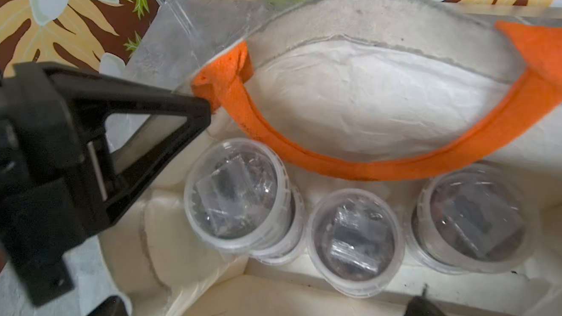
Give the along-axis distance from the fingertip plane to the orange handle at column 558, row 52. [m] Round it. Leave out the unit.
0.04

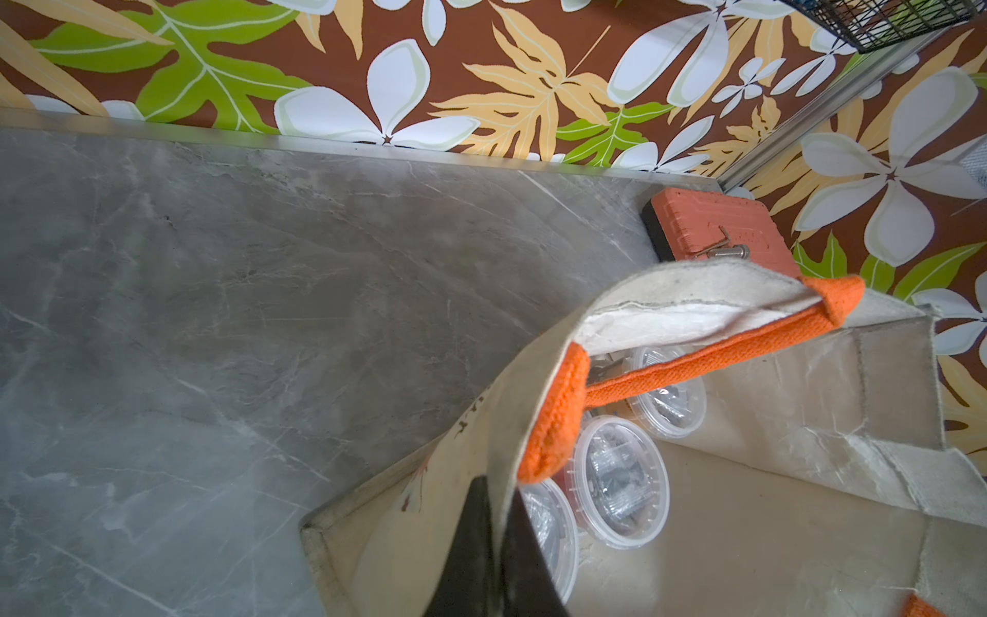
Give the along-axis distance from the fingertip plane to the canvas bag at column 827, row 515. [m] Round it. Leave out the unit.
0.08

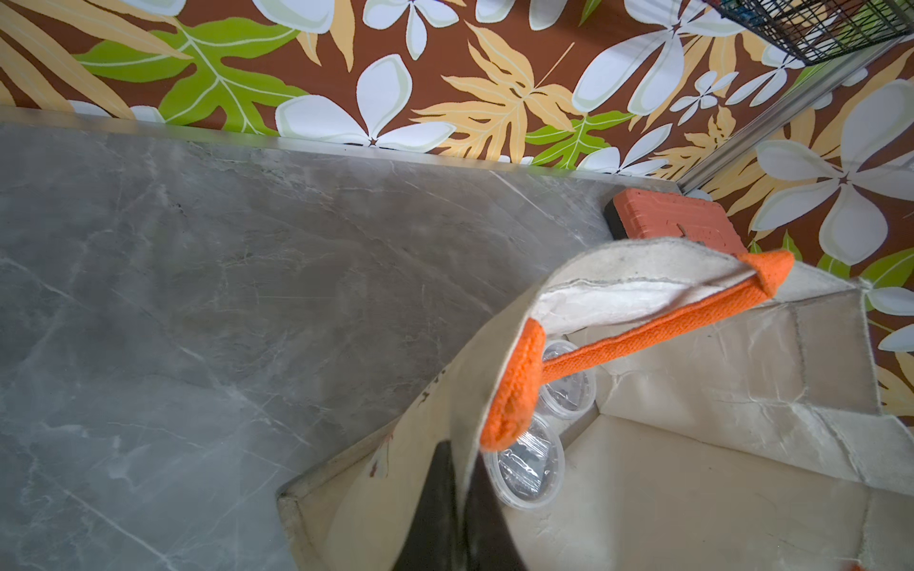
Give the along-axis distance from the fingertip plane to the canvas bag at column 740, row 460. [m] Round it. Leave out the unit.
0.10

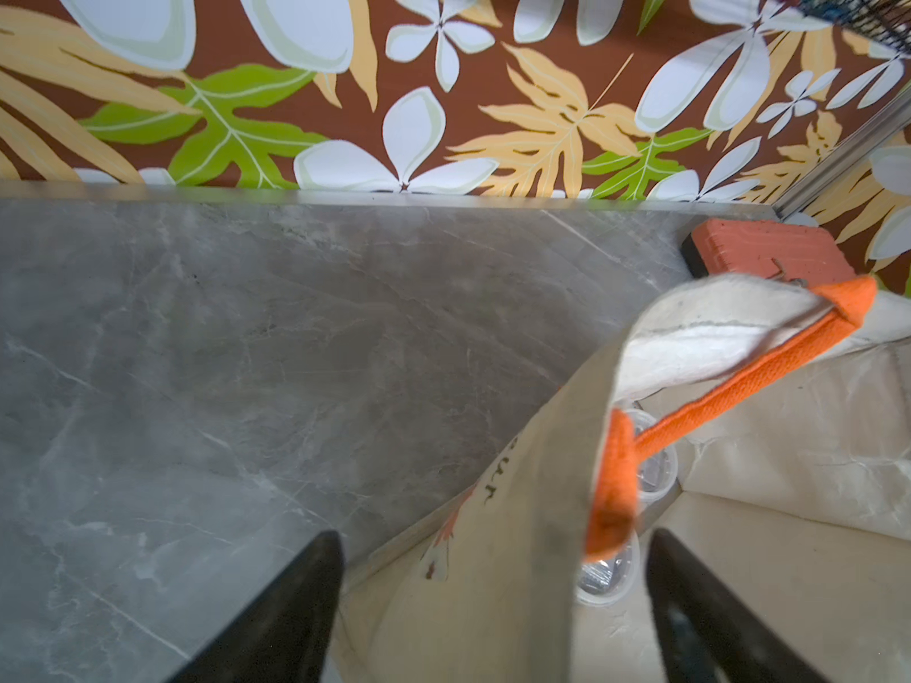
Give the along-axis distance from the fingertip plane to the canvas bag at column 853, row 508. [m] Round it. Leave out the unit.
0.11

